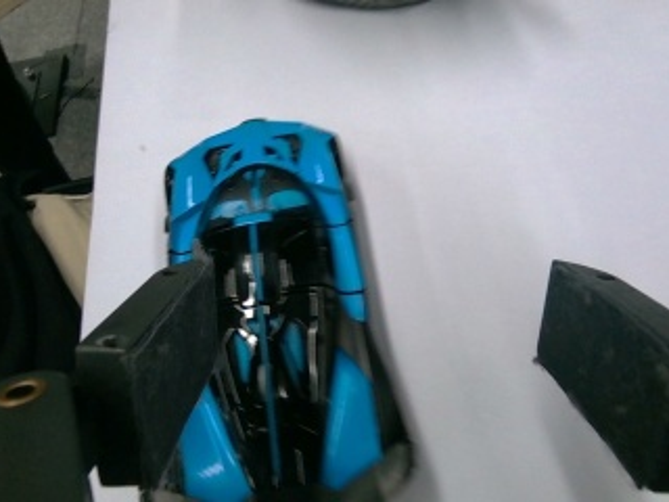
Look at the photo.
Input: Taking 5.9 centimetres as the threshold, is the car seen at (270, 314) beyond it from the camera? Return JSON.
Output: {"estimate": true}
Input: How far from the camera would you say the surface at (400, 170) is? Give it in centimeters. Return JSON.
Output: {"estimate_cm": 19.1}
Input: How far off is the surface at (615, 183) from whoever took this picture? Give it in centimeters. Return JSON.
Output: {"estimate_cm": 18.0}
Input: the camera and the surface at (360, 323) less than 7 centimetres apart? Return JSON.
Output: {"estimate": false}
